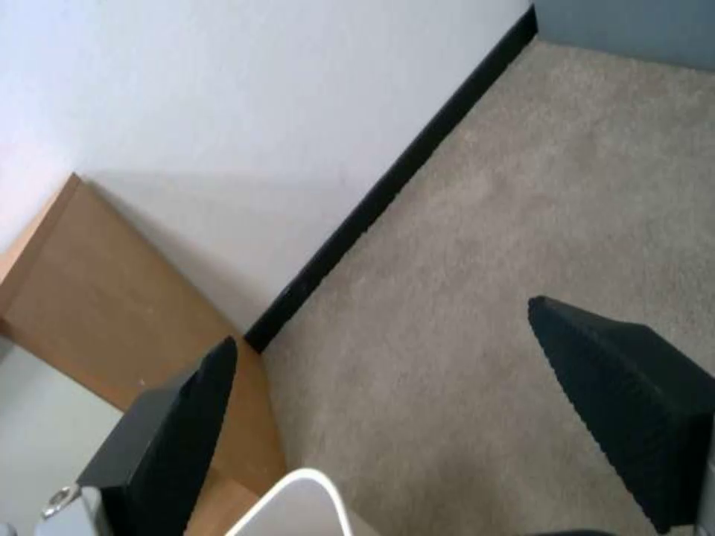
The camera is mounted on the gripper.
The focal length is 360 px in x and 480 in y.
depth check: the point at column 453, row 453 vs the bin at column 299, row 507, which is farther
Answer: point at column 453, row 453
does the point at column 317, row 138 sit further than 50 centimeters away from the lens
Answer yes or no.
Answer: yes
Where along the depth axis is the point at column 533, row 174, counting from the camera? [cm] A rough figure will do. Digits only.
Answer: 65
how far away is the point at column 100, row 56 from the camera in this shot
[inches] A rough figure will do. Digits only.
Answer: 22
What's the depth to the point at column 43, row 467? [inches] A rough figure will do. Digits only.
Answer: 15
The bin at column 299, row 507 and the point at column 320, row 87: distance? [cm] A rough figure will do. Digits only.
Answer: 57
